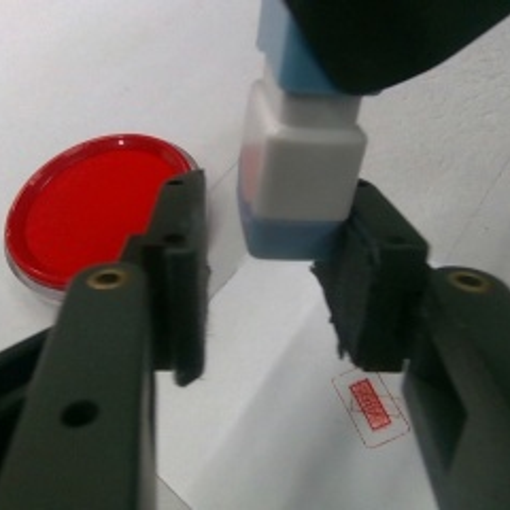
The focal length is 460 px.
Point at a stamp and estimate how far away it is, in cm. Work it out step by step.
Location: (377, 415)
Edge pixels: (353, 370), (391, 441)
Size in the image = √((391 - 353)² + (441 - 370)²) = 81 px
Real size ≈ 2.2 cm
Distance = focal length · real size / size in the image = 460 · 2.2 / 81 = 12.5 cm
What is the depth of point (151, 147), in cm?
19.1
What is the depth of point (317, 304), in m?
0.154
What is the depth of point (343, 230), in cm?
9.5
